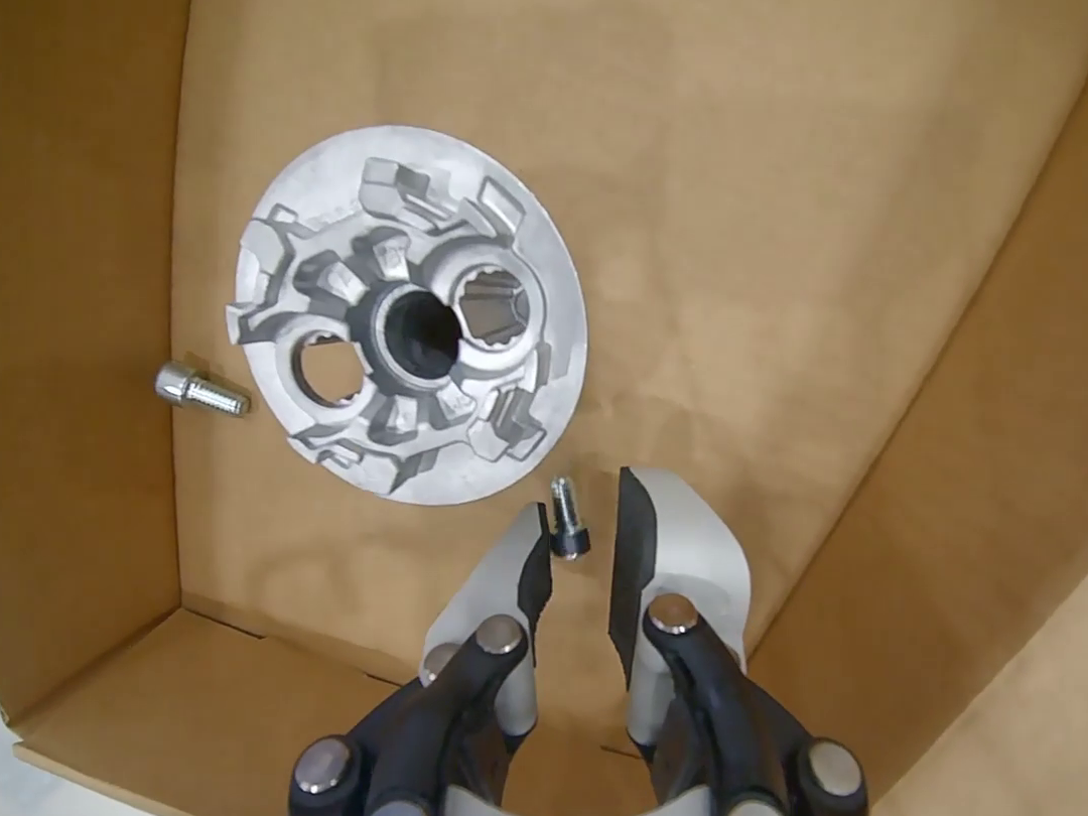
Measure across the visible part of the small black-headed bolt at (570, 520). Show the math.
True size: about 2.0 cm
Edge pixels: (569, 477), (571, 561)
Size in pixels = sqrt((571 - 569)^2 + (561 - 477)^2) = 84 px
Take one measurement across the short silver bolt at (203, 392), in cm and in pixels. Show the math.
True size: about 2.7 cm
Edge pixels: (156, 376), (249, 409)
Size in pixels = sqrt((249 - 156)^2 + (409 - 376)^2) = 99 px
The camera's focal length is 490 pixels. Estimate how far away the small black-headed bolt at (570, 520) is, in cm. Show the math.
Depth = focal length * true size / size in pixels = 490 * 2.0 / 84 = 11.7 cm
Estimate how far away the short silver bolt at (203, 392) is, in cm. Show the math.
Depth = focal length * true size / size in pixels = 490 * 2.7 / 99 = 13.4 cm
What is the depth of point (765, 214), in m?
0.116
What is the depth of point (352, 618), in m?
0.173
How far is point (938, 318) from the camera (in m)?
0.122
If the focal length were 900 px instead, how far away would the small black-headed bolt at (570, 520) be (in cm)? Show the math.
Depth = focal length * true size / size in pixels = 900 * 2.0 / 84 = 21.4 cm
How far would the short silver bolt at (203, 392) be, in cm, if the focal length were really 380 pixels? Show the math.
Depth = focal length * true size / size in pixels = 380 * 2.7 / 99 = 10.4 cm
